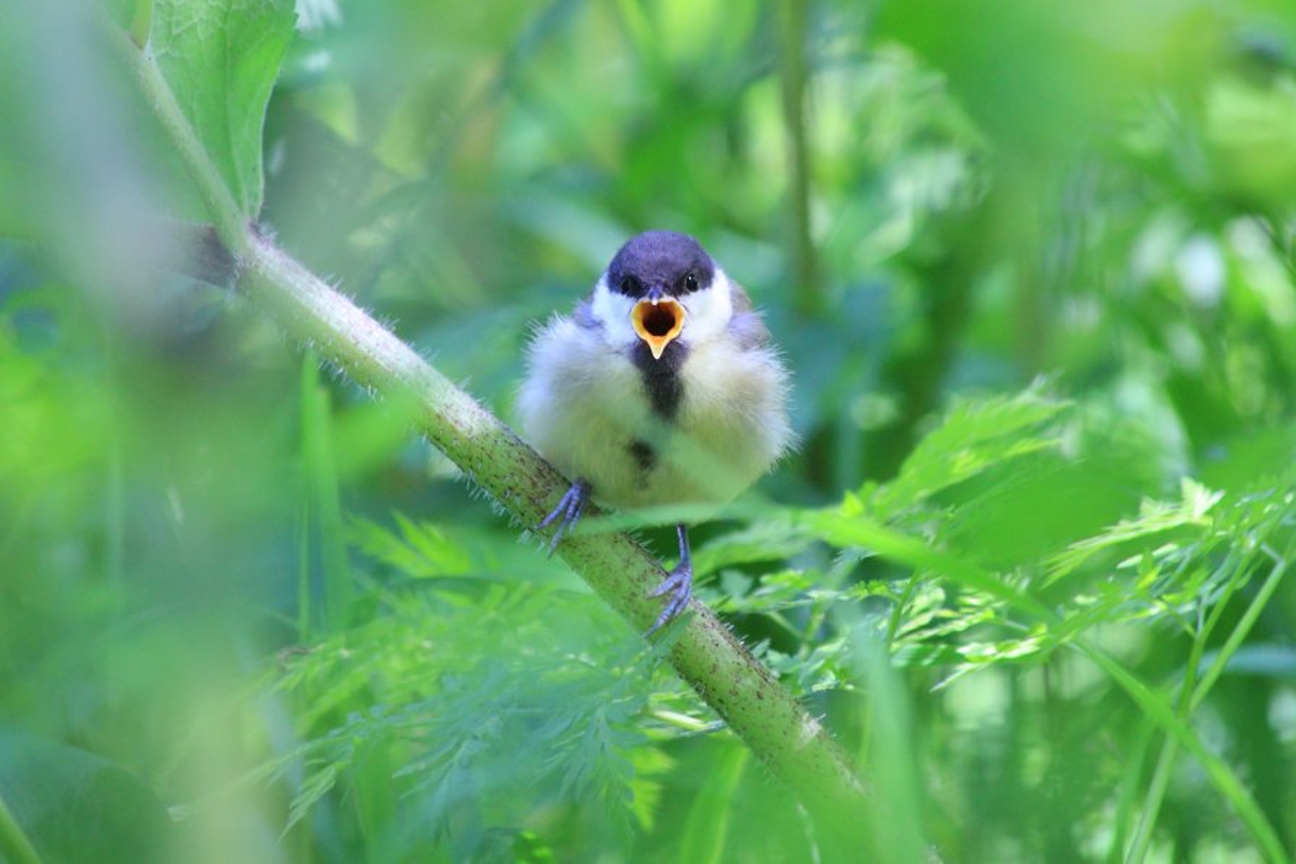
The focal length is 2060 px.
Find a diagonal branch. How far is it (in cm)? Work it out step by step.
Pixel: (520, 489)
Endpoints: (115, 38), (862, 814)
Apparent span = √((862 - 115)² + (814 - 38)²) = 1077 px
True span ≈ 23.5 cm
Distance from the camera = focal length × true span / apparent span = 2060 × 23.5 / 1077 = 44.9 cm
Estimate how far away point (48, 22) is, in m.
0.314
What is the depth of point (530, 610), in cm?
52.4
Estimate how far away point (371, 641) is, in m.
0.513
